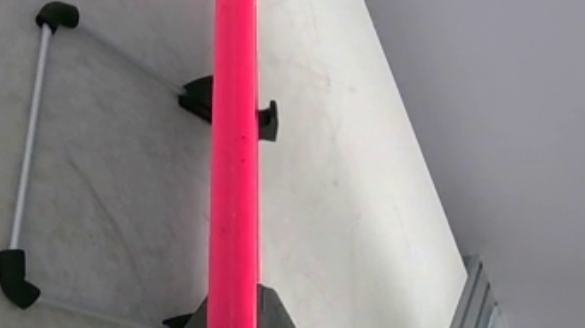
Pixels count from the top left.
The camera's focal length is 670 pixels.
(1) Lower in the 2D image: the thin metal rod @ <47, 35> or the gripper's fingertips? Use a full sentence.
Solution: The gripper's fingertips are lower in the 2D image.
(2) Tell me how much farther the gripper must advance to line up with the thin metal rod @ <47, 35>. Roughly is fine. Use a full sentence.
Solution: The forward offset of the thin metal rod @ <47, 35> from the gripper's fingertips along the approach axis is 197 mm.
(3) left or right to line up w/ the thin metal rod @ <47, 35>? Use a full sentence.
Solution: Horizontally, the thin metal rod @ <47, 35> is offset from the gripper to the left.
